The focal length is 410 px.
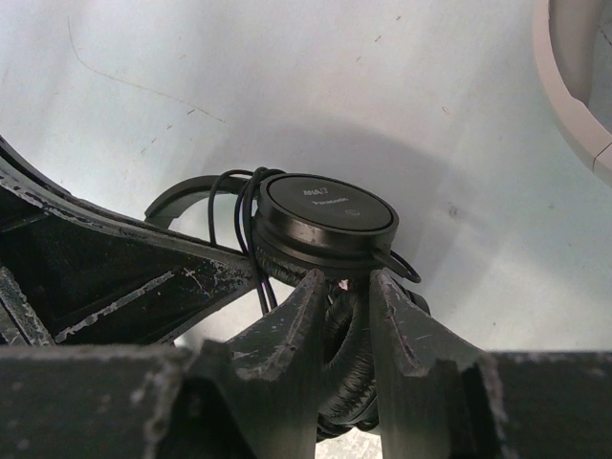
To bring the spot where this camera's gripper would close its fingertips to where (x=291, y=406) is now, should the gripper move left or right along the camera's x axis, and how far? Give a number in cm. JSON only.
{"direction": "left", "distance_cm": 1.8}

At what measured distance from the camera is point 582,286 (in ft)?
0.60

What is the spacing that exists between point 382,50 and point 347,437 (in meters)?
0.22

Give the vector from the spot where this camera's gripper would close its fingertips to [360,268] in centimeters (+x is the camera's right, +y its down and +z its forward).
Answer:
(0.8, -0.2, 2.4)

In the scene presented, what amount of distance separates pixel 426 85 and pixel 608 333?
0.15 meters

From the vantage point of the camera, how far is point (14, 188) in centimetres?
13.8

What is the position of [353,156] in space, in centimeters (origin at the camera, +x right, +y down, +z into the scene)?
(2.7, -4.1, 23.1)

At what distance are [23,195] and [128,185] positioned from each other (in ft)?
0.54

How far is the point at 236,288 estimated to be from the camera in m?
0.18

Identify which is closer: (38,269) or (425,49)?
(38,269)

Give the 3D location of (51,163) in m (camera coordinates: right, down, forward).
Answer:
(-0.192, -0.050, 0.331)

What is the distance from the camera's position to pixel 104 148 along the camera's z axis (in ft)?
1.01

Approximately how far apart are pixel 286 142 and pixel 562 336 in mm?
181

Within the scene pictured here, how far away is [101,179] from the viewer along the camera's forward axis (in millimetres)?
309

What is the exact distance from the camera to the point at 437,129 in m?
0.21

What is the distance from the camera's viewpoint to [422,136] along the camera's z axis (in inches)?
8.47

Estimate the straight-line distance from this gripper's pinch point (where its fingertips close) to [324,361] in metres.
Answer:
0.04

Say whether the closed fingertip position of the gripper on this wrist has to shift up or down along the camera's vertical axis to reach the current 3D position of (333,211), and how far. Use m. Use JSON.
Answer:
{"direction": "up", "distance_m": 0.026}

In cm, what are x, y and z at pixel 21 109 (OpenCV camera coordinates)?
(-22.2, -9.4, 34.5)

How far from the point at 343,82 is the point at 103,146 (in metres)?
0.18

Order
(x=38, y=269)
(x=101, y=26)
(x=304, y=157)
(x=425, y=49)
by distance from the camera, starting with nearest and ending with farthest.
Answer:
(x=38, y=269) → (x=425, y=49) → (x=304, y=157) → (x=101, y=26)

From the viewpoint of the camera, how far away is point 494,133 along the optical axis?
200 mm

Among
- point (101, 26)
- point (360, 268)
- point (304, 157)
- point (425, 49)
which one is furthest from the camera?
point (101, 26)

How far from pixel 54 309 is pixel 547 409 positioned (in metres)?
0.16

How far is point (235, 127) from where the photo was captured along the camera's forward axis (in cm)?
26.3

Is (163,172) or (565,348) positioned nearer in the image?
(565,348)

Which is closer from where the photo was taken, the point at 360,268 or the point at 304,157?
the point at 360,268
